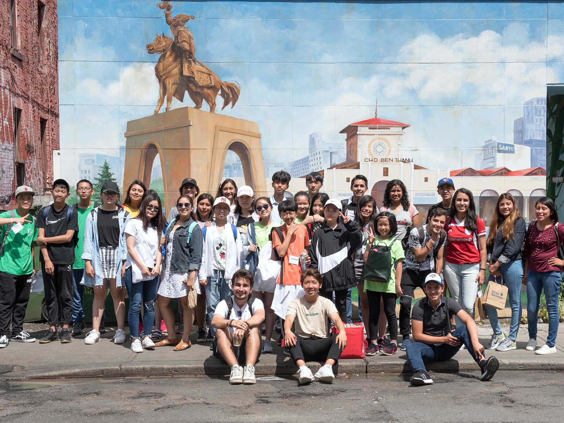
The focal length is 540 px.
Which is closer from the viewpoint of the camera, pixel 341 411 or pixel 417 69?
pixel 341 411

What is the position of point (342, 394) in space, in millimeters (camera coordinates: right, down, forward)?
(576, 1737, 5148)

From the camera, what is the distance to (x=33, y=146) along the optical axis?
17.8 m

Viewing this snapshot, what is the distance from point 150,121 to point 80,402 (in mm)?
5125

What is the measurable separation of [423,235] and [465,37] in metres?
4.21

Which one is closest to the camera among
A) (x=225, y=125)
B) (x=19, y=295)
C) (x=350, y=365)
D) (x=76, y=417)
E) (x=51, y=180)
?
(x=76, y=417)

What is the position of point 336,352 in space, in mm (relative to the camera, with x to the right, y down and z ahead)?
(569, 1471, 5641)

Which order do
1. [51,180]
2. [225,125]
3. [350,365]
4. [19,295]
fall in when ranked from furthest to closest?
[51,180] → [225,125] → [19,295] → [350,365]

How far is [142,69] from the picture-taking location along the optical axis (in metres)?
8.85

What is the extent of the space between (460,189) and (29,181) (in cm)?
1506

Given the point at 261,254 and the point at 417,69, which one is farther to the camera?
the point at 417,69

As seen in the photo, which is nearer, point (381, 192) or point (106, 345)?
point (106, 345)

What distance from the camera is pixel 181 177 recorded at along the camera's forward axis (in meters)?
8.95

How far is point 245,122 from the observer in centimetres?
888

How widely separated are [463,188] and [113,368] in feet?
14.9

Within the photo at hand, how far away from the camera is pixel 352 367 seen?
5.95m

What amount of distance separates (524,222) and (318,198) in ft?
8.43

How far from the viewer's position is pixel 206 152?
8.92 m

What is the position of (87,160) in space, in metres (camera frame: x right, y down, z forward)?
(-3.14, -0.83, 8.82)

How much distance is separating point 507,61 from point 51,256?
7.63 meters

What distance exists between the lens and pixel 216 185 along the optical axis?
8.93 meters

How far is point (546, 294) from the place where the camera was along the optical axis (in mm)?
6465

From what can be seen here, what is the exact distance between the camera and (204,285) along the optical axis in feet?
22.5
